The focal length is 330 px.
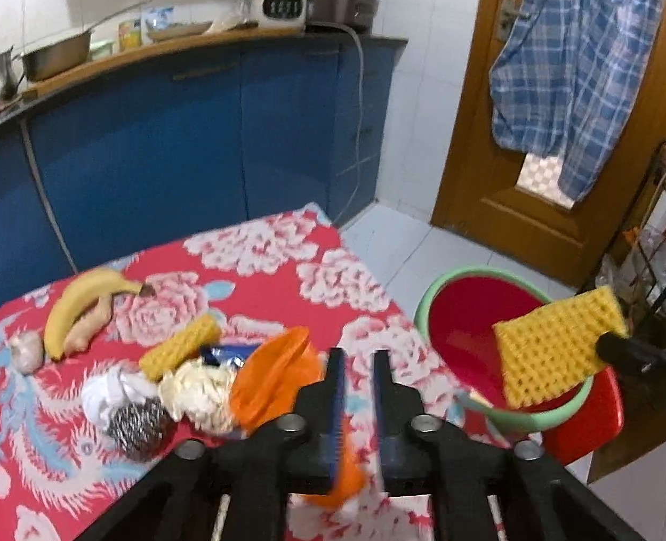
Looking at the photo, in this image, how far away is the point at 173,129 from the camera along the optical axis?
555mm

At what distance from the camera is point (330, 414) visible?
0.08 meters

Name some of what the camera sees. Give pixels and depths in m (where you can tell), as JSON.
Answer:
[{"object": "orange bag", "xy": [276, 377]}, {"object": "yellow foam net", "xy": [559, 345]}, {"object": "banana", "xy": [84, 300], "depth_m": 0.314}, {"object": "table", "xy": [263, 281], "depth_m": 0.381}]

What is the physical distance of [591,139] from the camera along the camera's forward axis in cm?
75.6

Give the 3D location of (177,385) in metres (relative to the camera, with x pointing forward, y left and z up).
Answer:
(0.213, 0.116, -0.083)

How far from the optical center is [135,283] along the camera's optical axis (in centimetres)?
35.2

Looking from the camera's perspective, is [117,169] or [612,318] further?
[117,169]

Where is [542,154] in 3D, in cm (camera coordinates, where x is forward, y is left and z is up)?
(93.2, -72.6, 41.3)

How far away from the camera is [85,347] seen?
0.920 feet

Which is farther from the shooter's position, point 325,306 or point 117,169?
point 117,169

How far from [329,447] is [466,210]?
4.596 feet

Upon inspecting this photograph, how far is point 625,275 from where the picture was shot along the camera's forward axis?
2.855 ft

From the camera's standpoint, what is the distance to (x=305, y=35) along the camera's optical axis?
670 mm

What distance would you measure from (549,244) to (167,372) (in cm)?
139.3

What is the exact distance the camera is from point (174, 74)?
0.49m

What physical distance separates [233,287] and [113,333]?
15.7cm

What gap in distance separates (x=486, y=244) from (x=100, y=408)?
145.1cm

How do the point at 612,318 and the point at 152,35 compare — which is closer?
the point at 612,318
